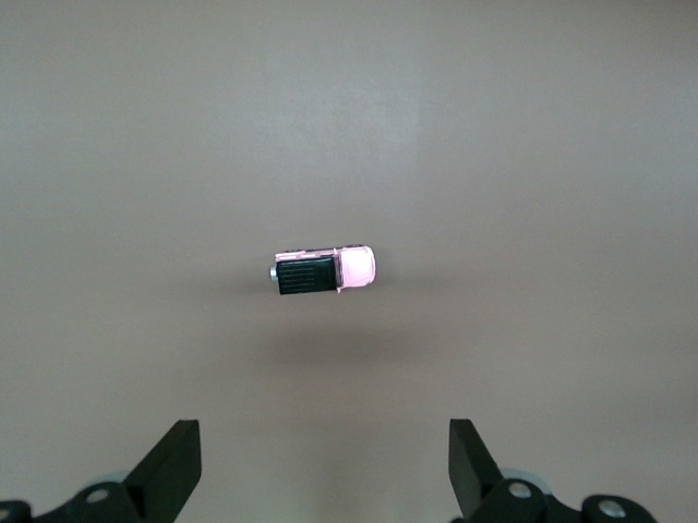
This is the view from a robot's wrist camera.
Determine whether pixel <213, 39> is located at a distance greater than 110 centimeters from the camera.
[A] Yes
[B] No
B
